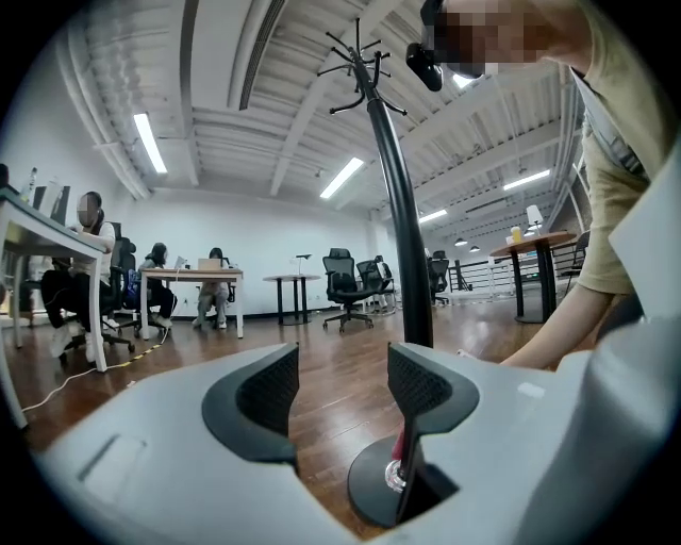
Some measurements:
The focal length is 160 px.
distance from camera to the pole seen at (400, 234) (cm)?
27
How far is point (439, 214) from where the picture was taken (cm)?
400
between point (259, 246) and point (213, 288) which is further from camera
point (259, 246)
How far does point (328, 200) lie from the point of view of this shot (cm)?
410
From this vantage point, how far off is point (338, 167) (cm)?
300
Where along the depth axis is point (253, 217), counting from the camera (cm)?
304
